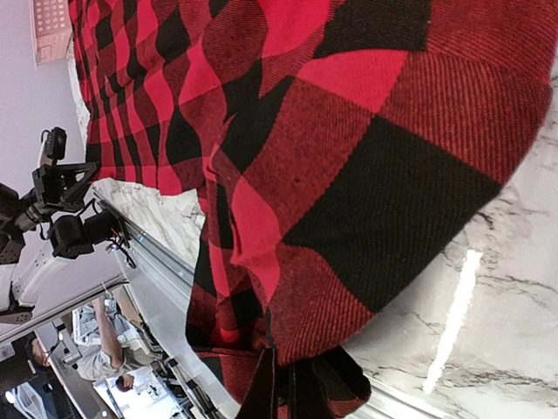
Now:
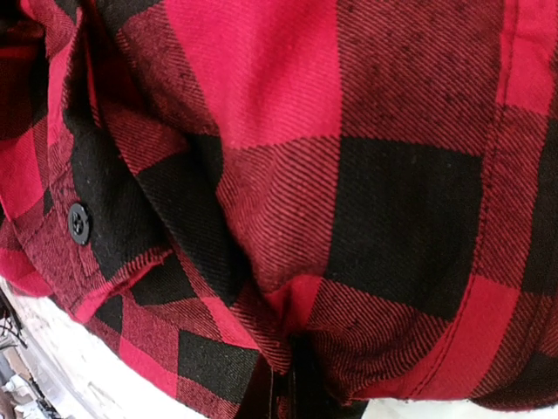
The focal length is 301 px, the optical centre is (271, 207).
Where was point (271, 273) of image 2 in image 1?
moved
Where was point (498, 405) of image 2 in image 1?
on the gripper
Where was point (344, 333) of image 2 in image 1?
moved
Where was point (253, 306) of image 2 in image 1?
moved
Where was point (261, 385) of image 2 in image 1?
on the gripper
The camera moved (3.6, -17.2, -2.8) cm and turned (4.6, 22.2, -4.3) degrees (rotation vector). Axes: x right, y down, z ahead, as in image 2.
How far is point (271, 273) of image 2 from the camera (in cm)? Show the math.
In image 1: it moved, so can't triangulate
Depth by eye ≈ 7.1 cm
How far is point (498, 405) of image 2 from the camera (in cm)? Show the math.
In image 1: it moves with the camera, so can't triangulate
Depth by eye ≈ 4.9 cm
